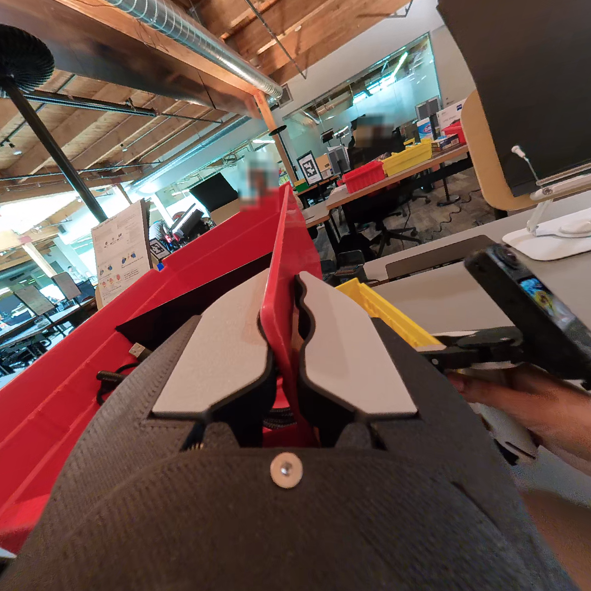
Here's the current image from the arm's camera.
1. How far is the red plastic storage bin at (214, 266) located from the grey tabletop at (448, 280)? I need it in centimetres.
51
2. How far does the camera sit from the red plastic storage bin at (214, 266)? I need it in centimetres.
37
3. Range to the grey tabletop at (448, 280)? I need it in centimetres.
60
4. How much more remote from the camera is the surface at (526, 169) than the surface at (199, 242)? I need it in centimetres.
11
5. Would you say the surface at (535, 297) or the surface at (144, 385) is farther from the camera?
surface at (535, 297)
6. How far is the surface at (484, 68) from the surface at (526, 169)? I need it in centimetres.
20
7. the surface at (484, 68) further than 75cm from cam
Nope.
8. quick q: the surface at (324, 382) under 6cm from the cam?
Nope.
